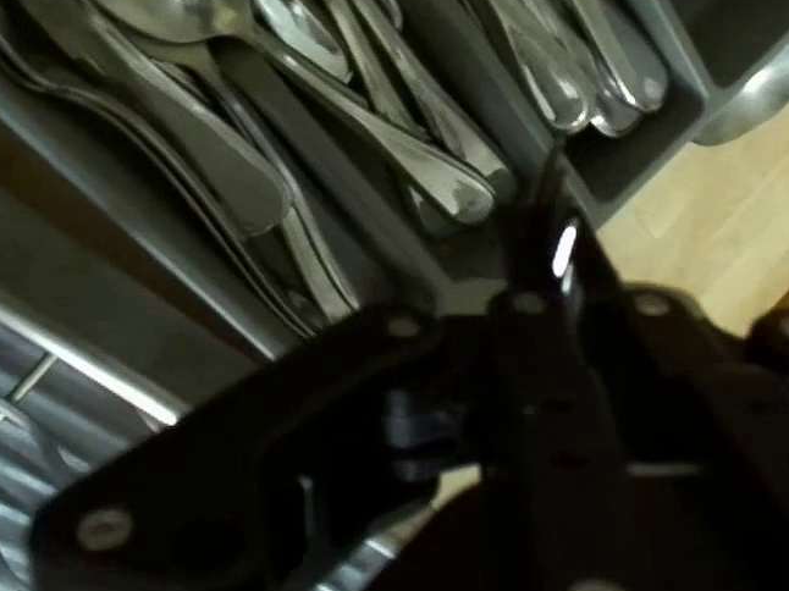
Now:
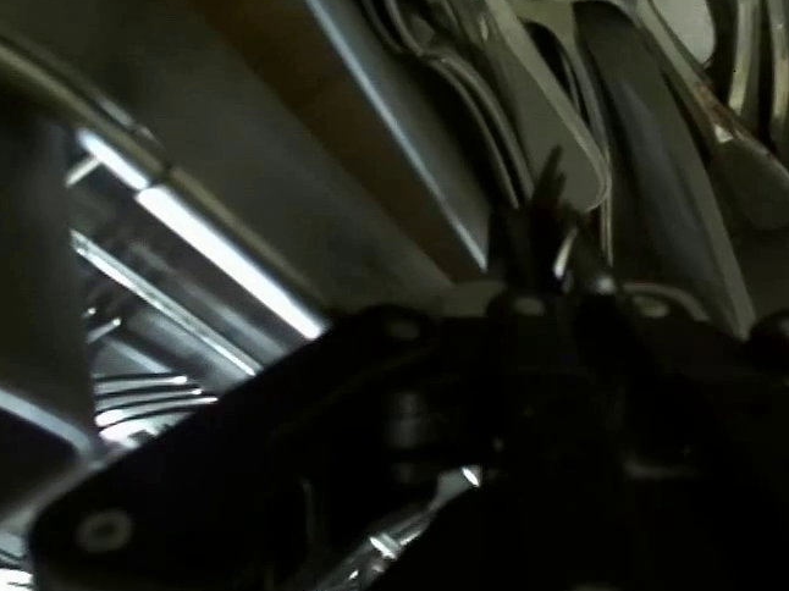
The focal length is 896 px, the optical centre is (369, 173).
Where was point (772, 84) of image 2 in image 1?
[409, 90]
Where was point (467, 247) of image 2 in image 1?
[148, 255]
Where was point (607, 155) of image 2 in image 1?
[284, 171]
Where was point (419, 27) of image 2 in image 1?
[59, 74]
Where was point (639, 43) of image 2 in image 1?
[264, 65]
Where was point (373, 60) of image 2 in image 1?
[3, 95]
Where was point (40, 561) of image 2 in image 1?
on the gripper
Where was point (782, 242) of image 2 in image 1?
[492, 235]
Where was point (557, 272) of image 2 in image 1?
on the gripper
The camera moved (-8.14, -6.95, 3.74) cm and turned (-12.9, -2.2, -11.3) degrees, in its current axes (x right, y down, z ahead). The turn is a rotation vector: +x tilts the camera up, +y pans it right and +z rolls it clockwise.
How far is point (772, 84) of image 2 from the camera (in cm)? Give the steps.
In image 1: (409, 90)
Lens distortion: small
Corrected for the turn = (409, 90) rotated by (12.9, 2.2, 11.3) degrees = (483, -107)
Parallax in x = 483 - 772 = -289 px
Pixels from centre = 483 - 369 = 114 px
Depth = (focal length × move right - pixels from centre × move ahead) / parallax = (896 × (-8.14) - 114 × 3.74) / (-289) = (-7293.44 - 426.36) / (-289) = -7719.8 / (-289) = 26.7 cm
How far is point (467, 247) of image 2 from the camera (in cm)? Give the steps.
In image 1: (148, 255)
Lens distortion: small
Corrected for the turn = (148, 255) rotated by (12.9, 2.2, 11.3) degrees = (190, 12)
Parallax in x = 190 - 467 = -277 px
Pixels from centre = 190 - 369 = -179 px
Depth = (focal length × move right - pixels from centre × move ahead) / parallax = (896 × (-8.14) - (-179) × 3.74) / (-277) = (-7293.44 - (-669.46)) / (-277) = -6623.98 / (-277) = 23.9 cm
